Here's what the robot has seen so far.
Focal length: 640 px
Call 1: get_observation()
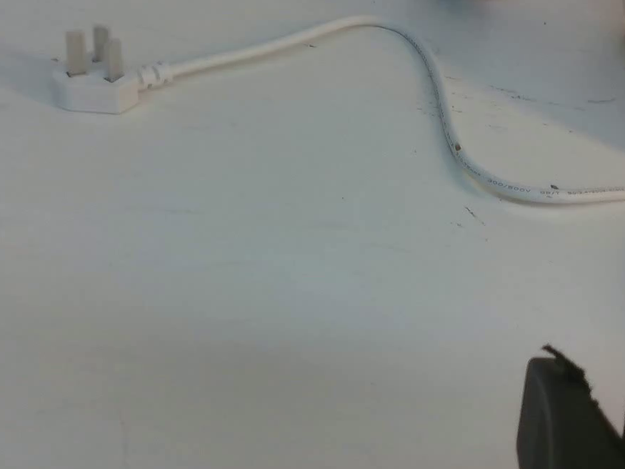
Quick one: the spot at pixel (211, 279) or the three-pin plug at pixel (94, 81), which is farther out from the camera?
the three-pin plug at pixel (94, 81)
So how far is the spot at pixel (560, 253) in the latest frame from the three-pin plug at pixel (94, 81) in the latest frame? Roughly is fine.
239 mm
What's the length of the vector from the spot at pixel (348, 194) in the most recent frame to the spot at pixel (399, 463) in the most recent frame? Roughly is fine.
135 mm
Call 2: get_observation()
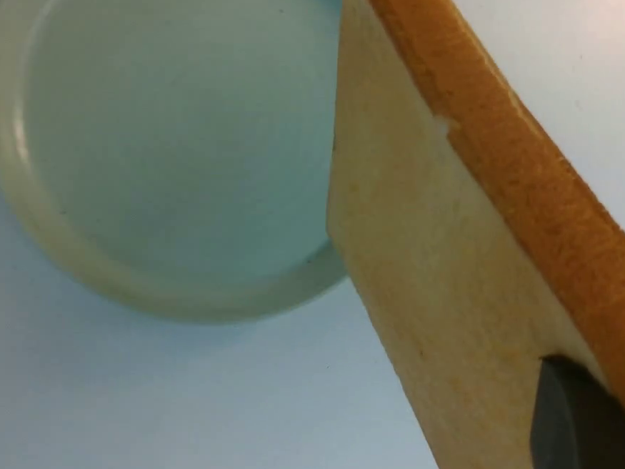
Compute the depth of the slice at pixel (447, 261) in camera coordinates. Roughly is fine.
149 mm
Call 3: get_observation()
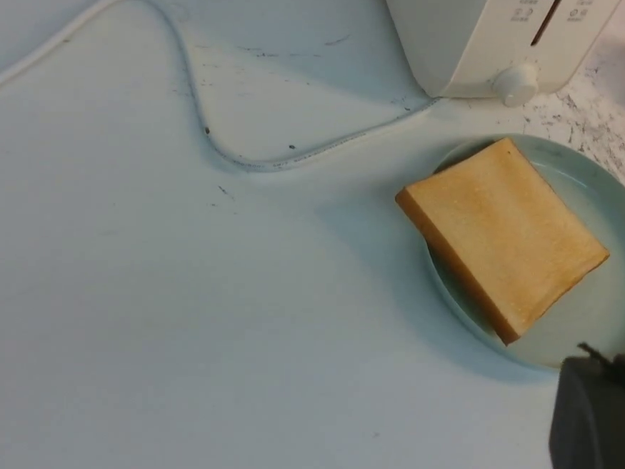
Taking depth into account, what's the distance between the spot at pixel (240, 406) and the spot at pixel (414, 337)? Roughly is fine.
116 mm
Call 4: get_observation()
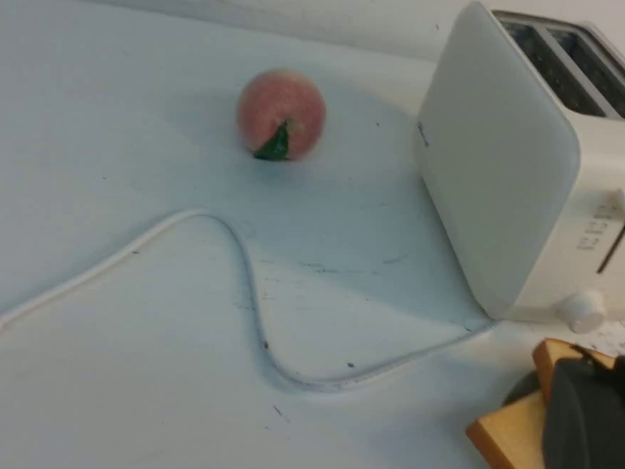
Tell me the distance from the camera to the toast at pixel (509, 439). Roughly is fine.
367 mm
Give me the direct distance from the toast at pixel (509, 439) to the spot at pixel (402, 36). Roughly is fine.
572 mm
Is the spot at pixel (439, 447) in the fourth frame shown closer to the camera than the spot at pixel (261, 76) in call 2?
no
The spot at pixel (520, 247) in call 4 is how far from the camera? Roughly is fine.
430 mm
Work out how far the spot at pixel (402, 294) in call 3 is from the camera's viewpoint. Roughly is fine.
415 mm
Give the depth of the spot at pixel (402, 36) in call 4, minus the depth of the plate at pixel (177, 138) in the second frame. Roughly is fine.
503 mm
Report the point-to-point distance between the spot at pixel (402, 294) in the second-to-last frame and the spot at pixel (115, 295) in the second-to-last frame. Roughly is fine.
175 mm
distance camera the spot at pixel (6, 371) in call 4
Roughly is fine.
380 mm
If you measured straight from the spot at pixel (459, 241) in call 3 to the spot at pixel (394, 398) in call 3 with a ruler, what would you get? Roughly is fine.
105 mm
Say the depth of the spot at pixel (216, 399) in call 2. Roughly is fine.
304 mm
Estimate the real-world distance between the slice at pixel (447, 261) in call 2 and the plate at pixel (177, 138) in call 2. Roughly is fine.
188 mm
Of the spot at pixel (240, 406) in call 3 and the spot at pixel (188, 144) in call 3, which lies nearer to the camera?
the spot at pixel (240, 406) in call 3
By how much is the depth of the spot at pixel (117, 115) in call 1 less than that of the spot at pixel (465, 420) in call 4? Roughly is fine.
98 mm
